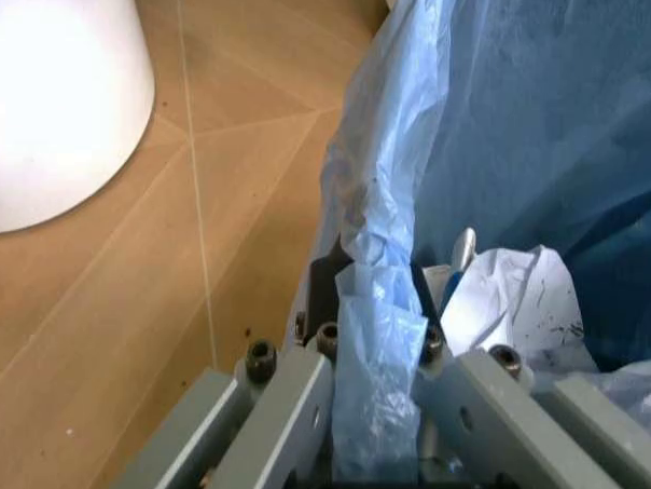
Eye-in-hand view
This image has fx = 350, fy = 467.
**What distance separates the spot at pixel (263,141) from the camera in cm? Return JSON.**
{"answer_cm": 54.2}

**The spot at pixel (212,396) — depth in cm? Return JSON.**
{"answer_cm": 7.9}

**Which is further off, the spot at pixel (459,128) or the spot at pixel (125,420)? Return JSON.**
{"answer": "spot at pixel (125,420)"}

